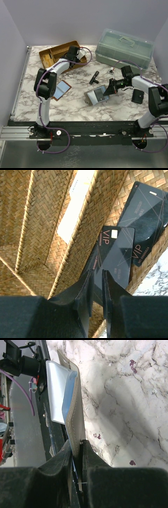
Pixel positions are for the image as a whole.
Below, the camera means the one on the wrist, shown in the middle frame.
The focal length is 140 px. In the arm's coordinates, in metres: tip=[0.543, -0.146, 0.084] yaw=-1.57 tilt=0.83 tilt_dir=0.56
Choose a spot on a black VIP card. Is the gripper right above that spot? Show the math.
Black VIP card: pixel (117, 254)
Spot straight below the gripper: (118, 262)
Error right in the picture ≈ -0.002 m
Error up in the picture ≈ 0.012 m
Picture right, in the arm's axes = (cos(yaw), sin(yaw)) = (cos(-1.57), sin(-1.57)) = (0.001, -1.000)
Picture up, in the arm's axes = (-sin(yaw), cos(yaw)) = (1.000, 0.001)
Move = error right × picture right + error up × picture up = -0.002 × (0.001, -1.000) + 0.012 × (1.000, 0.001) = (0.012, 0.002) m
Target = tip + move = (0.543, -0.146) + (0.012, 0.002) = (0.555, -0.144) m
Distance to move = √(0.012² + 0.002²) = 0.012 m
Lined up (within 0.02 m)? 0.012 < 0.02, so yes
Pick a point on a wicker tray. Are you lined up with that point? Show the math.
Wicker tray: pixel (33, 240)
Spot straight below the gripper: (118, 262)
Error right in the picture ≈ -0.134 m
Error up in the picture ≈ 0.029 m
Picture right, in the arm's axes = (cos(yaw), sin(yaw)) = (cos(-1.57), sin(-1.57)) = (0.001, -1.000)
Picture up, in the arm's axes = (-sin(yaw), cos(yaw)) = (1.000, 0.001)
Move = error right × picture right + error up × picture up = -0.134 × (0.001, -1.000) + 0.029 × (1.000, 0.001) = (0.029, 0.134) m
Target = tip + move = (0.543, -0.146) + (0.029, 0.134) = (0.572, -0.012) m
Distance to move = √(0.029² + 0.134²) = 0.137 m
Lined up (within 0.02 m)? 0.137 ≥ 0.02, so no
